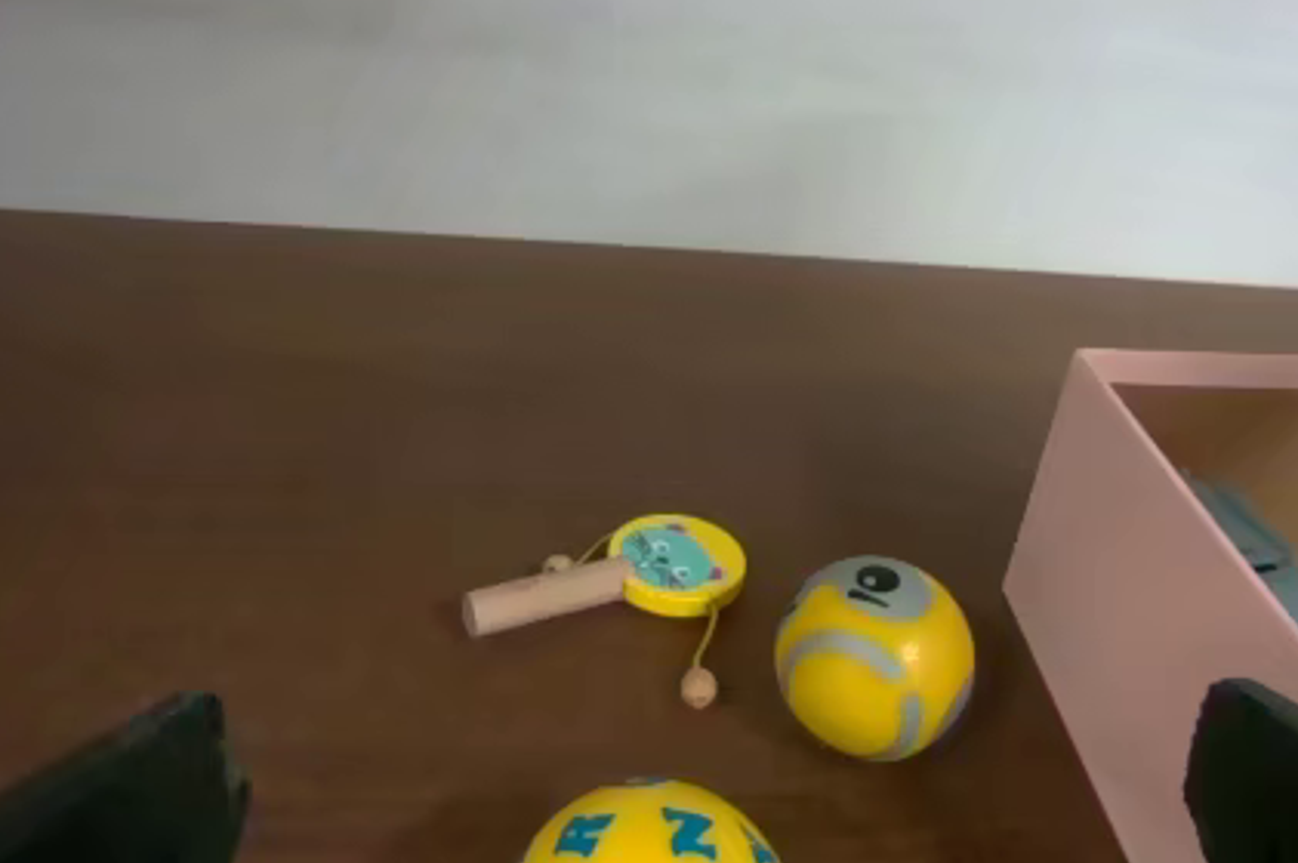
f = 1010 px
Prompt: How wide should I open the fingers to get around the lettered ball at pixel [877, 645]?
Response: 5.6 centimetres

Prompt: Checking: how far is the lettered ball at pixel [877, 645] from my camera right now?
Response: 27.3 centimetres

